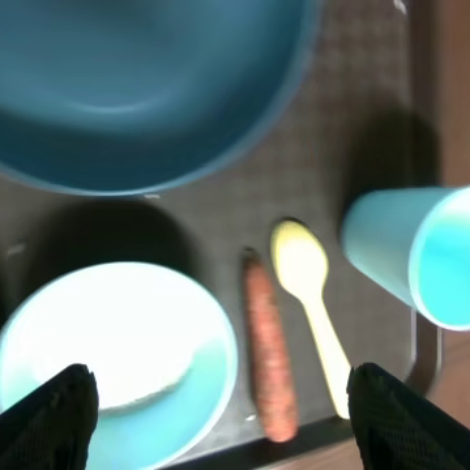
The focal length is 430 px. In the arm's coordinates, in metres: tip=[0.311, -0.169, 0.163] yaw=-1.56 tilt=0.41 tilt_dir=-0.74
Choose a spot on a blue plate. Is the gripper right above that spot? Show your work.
Blue plate: pixel (102, 97)
Where the gripper would land: (147, 265)
Gap right in the picture ≈ -0.018 m
Gap up in the picture ≈ 0.085 m
Picture right, in the arm's axes = (cos(yaw), sin(yaw)) = (cos(-1.56), sin(-1.56)) = (0.011, -1.000)
Picture up, in the arm's axes = (-sin(yaw), cos(yaw)) = (1.000, 0.011)
Move = gap right × picture right + gap up × picture up = -0.018 × (0.011, -1.000) + 0.085 × (1.000, 0.011) = (0.085, 0.019) m
Target = tip + move = (0.311, -0.169) + (0.085, 0.019) = (0.396, -0.150) m
Length of the move = √(0.085² + 0.019²) = 0.087 m
Lined up (within 0.02 m)? 0.087 ≥ 0.02, so no
